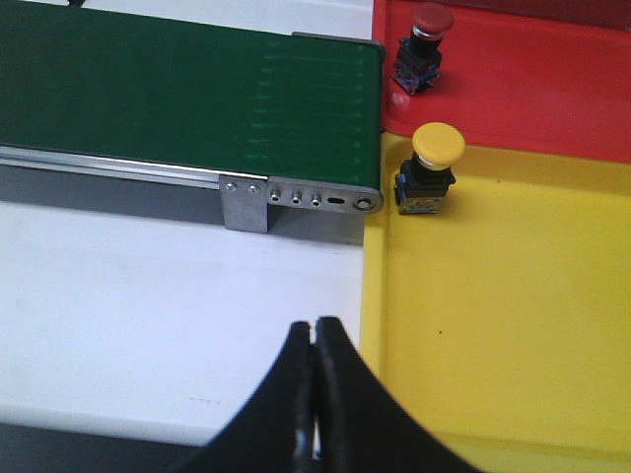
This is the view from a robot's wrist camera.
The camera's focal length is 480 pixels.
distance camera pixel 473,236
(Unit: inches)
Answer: About 15.5 in.
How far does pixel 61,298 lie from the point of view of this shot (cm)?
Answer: The camera is 34.5 cm from pixel 61,298.
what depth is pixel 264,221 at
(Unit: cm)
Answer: Estimated at 37.1 cm.
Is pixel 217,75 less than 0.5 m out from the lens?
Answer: Yes
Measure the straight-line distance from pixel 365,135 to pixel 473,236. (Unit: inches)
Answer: Around 4.9 in, point to point.
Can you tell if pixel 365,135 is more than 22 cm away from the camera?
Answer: Yes
